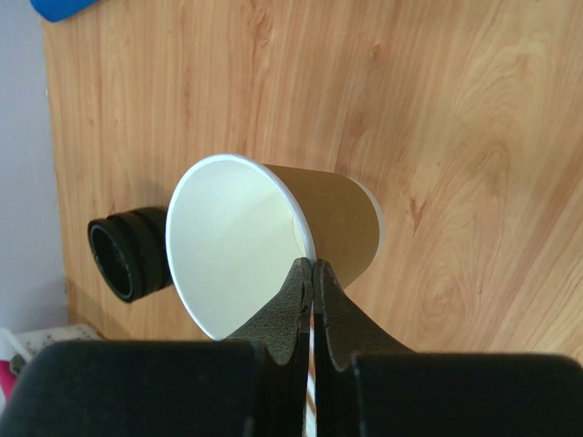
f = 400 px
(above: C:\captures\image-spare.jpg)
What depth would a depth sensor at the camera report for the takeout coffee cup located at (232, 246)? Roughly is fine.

0.20 metres

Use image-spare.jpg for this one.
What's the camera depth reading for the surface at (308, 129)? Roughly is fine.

0.31 metres

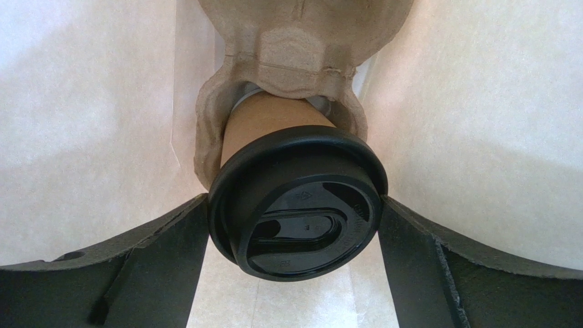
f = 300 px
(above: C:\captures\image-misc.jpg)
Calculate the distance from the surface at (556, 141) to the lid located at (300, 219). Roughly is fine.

0.21 metres

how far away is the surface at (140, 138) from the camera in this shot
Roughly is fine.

0.24 metres

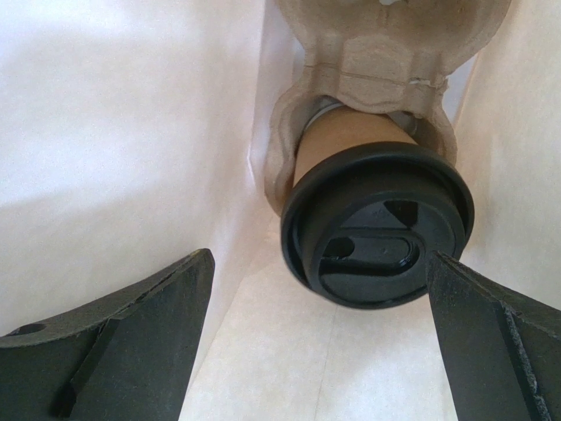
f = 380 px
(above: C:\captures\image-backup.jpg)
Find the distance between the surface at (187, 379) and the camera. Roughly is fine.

0.13 metres

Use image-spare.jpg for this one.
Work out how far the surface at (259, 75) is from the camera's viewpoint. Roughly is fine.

0.32 metres

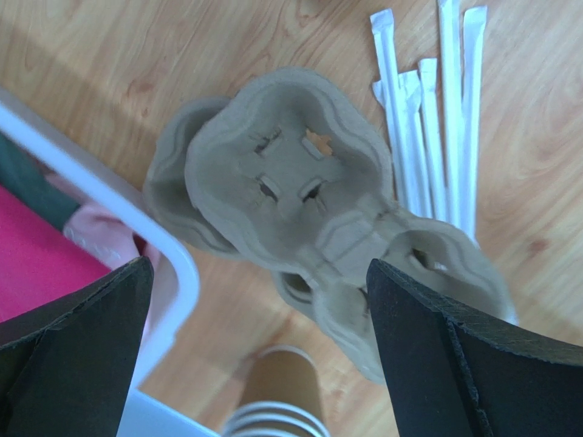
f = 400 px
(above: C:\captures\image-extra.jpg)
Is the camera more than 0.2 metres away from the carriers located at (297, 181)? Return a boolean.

true

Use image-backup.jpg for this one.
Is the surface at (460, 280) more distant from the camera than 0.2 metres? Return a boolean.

false

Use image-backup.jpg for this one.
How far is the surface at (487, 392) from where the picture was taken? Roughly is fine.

0.09 metres

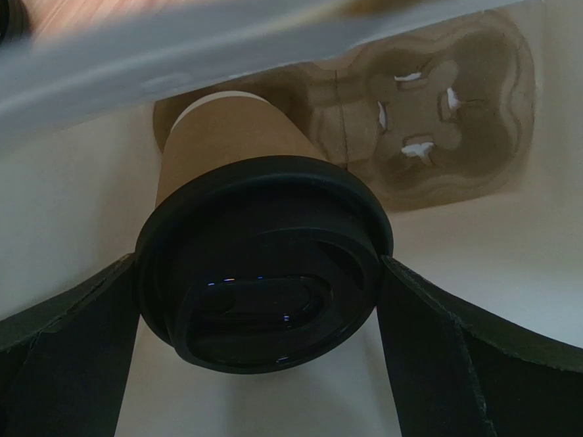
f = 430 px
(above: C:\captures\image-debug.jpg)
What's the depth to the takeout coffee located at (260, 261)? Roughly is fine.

0.12 metres

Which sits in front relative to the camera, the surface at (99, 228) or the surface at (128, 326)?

the surface at (128, 326)

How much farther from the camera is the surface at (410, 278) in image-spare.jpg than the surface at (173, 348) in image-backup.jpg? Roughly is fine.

0.17 metres

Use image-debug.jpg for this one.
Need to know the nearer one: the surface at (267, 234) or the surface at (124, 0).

the surface at (267, 234)

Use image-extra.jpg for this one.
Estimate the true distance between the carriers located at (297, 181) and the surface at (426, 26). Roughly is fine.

0.15 metres

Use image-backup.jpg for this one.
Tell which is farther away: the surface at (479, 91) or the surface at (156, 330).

the surface at (479, 91)

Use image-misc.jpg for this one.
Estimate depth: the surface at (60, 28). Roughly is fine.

0.19 metres

